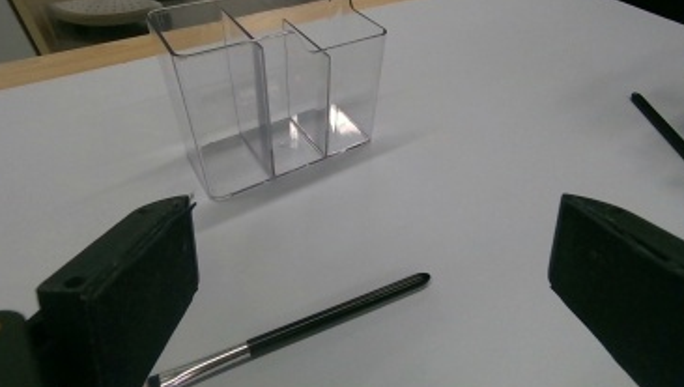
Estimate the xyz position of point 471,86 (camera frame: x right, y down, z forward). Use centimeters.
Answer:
(11.8, -9.7, 37.0)

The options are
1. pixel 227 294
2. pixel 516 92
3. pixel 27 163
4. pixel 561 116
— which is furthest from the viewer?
pixel 516 92

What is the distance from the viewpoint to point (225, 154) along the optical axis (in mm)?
236

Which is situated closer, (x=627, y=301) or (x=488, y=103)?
(x=627, y=301)

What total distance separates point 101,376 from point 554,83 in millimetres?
420

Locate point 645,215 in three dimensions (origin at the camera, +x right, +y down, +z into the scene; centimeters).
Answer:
(19.9, 1.5, 27.0)

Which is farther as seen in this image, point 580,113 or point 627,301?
point 580,113

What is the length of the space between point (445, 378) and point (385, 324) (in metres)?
0.037

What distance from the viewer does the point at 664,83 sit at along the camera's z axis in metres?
0.393

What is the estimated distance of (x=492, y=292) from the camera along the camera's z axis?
0.223 m

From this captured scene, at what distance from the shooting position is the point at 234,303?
0.686 ft

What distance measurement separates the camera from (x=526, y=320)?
0.213 meters

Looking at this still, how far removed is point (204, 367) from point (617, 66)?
0.460 m

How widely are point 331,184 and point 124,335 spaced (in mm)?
213

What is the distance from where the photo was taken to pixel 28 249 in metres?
0.224

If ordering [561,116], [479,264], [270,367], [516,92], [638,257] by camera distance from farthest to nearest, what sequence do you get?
[516,92] → [561,116] → [479,264] → [270,367] → [638,257]

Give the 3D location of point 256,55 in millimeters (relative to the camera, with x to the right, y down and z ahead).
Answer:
(-44, -71, 205)

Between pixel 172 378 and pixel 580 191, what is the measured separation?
0.901 feet

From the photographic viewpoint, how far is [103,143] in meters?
0.291

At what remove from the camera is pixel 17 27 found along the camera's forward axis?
3.612ft

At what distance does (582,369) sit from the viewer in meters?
0.197

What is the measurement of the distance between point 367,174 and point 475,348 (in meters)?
0.130

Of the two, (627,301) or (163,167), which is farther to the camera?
(163,167)
